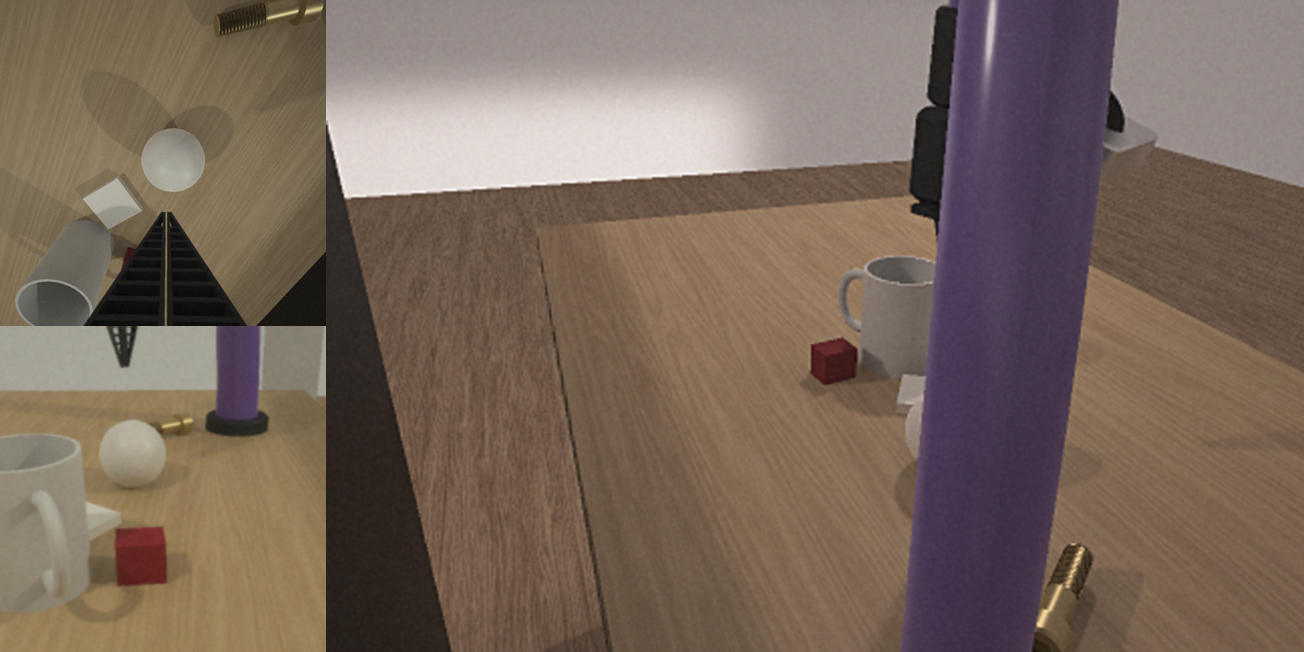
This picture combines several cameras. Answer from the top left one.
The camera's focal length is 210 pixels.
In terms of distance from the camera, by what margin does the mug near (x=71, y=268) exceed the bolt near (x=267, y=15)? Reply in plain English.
The depth of the mug near (x=71, y=268) exceeds that of the bolt near (x=267, y=15) by 3.0 centimetres.
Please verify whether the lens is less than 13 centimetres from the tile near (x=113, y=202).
No
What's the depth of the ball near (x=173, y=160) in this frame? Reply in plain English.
As far as I can tell, the ball near (x=173, y=160) is 19.5 centimetres from the camera.
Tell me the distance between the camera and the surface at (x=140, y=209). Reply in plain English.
The range from the camera to the surface at (x=140, y=209) is 27.9 centimetres.
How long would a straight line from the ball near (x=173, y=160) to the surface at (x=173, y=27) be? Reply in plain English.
A string stretched from the ball near (x=173, y=160) to the surface at (x=173, y=27) would measure 13.8 centimetres.
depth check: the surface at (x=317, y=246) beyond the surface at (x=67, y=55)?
Yes
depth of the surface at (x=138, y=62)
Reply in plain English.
The surface at (x=138, y=62) sits 22.9 centimetres from the camera.
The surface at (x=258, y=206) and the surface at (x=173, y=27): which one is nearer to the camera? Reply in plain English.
Weighing the surface at (x=258, y=206) against the surface at (x=173, y=27) for camera distance, the nearer is the surface at (x=173, y=27).
